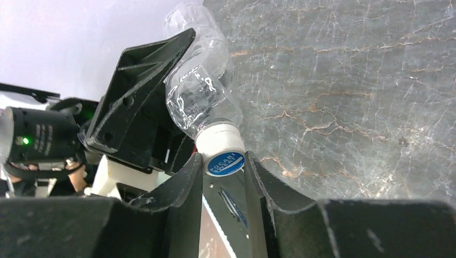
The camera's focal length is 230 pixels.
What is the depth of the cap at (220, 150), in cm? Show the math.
Real size ≈ 3.4 cm
Edges: (213, 123), (228, 174)
Apparent size = √((228 - 213)² + (174 - 123)²) = 53 px
Distance = focal length × real size / apparent size = 230 × 3.4 / 53 = 14.8 cm
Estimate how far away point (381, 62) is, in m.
0.226
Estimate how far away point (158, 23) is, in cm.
66.7
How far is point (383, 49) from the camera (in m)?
0.226
